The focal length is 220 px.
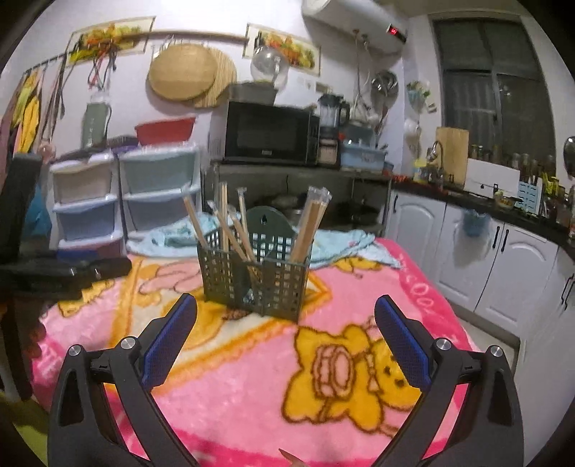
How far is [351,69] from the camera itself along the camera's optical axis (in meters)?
1.360

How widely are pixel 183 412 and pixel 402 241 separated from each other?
5.093 feet

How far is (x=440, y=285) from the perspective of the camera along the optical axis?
1.155 m

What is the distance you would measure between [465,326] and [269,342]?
1.399 m

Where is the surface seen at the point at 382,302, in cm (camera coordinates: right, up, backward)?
(5.1, -3.5, -10.5)

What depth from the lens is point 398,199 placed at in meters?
1.375

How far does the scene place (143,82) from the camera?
0.773 m

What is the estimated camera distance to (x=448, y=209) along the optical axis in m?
1.060

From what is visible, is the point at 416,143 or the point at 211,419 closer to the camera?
the point at 211,419

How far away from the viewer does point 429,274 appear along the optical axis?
122.6cm

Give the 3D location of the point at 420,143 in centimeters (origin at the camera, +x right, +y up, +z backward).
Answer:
(122.4, 83.9, -160.7)

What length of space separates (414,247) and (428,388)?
1.514m

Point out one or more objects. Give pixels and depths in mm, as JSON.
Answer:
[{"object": "caddy", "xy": [257, 276], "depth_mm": 327}]

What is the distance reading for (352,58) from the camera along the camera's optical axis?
4.339 ft

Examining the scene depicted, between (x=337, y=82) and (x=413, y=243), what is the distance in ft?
4.284

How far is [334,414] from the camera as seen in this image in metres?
0.179

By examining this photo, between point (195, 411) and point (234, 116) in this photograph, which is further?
point (234, 116)

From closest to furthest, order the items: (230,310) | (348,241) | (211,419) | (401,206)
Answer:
(211,419), (230,310), (348,241), (401,206)
